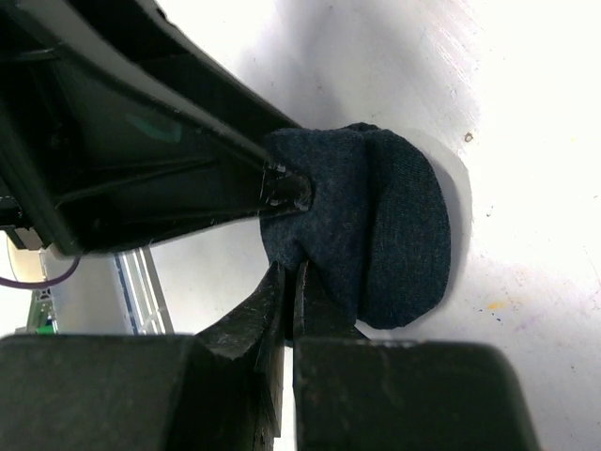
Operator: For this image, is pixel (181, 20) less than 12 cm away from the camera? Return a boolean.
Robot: False
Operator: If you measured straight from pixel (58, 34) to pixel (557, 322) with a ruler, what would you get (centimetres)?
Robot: 15.8 cm.
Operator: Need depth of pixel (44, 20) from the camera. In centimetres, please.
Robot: 8.9 cm.
